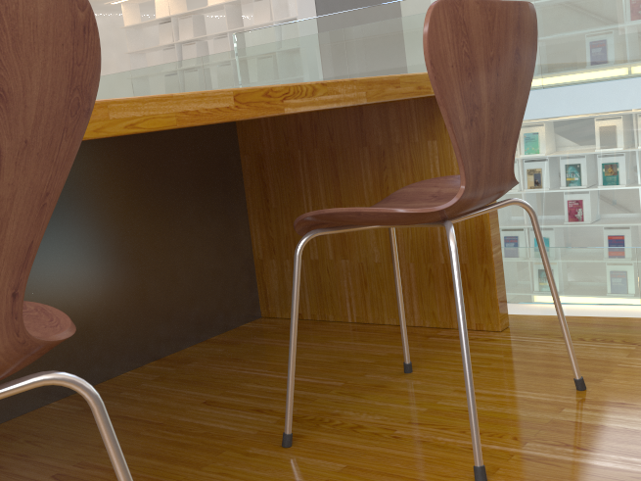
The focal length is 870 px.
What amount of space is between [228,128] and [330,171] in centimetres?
33

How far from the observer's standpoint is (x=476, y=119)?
132cm

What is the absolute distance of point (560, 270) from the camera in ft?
6.76

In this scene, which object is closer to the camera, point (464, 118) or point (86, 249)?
point (464, 118)

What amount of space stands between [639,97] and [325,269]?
2.88ft

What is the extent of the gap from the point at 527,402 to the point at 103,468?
0.75 m

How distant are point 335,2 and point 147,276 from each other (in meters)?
8.44

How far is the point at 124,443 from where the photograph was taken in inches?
62.9

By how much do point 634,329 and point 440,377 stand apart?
0.48 m

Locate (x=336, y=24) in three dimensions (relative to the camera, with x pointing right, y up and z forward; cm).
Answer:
(4, 56, 224)

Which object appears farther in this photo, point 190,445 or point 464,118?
point 190,445

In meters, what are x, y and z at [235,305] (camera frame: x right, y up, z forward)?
(-0.23, -0.18, 2.37)

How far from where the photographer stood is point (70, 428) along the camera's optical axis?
1712mm

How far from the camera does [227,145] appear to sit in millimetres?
2349

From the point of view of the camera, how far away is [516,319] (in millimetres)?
2118

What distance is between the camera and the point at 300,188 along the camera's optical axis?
90.1 inches

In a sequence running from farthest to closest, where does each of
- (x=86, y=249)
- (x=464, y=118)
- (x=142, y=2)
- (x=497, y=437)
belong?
(x=142, y=2)
(x=86, y=249)
(x=497, y=437)
(x=464, y=118)

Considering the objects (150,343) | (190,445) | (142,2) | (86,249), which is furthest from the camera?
(142,2)

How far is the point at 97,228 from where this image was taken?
1993mm

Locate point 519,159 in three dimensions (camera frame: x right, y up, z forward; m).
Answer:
(0.47, 0.19, 2.06)

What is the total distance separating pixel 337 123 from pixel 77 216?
68 centimetres

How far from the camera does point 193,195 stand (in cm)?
224

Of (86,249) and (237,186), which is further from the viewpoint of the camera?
(237,186)
